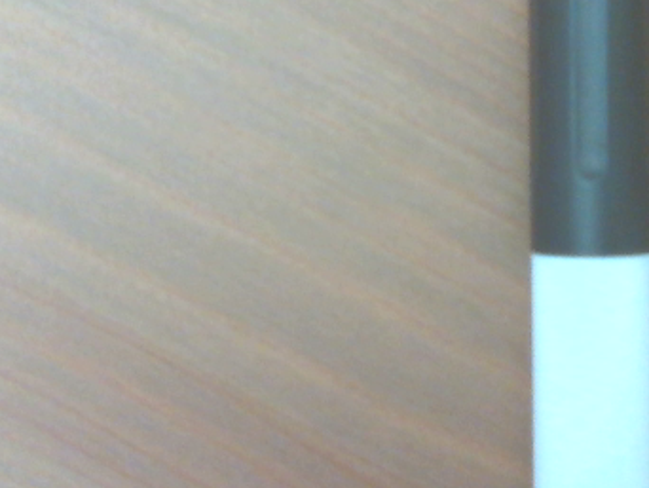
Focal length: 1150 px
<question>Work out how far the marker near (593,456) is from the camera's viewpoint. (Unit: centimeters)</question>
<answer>14.7 cm</answer>
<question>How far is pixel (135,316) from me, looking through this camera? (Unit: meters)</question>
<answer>0.162 m</answer>
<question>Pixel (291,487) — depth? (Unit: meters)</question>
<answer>0.165 m</answer>
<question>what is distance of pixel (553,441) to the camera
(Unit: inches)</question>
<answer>5.9 in</answer>
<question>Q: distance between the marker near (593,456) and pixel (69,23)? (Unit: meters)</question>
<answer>0.089 m</answer>
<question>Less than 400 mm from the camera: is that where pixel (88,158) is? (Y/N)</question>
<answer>Y</answer>
